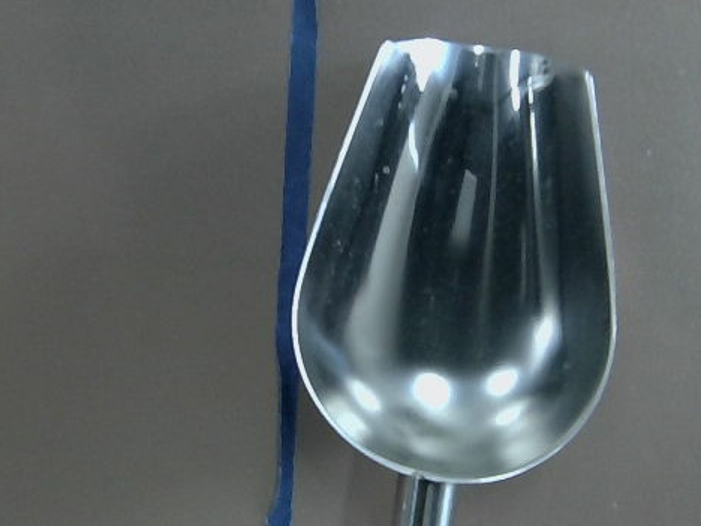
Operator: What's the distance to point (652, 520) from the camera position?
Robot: 250 millimetres
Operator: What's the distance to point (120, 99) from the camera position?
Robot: 254 millimetres
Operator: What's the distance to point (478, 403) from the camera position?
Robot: 227 millimetres
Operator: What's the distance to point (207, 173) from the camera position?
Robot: 254 millimetres
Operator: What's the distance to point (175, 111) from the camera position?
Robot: 254 millimetres
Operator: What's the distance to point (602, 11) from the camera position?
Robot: 252 millimetres
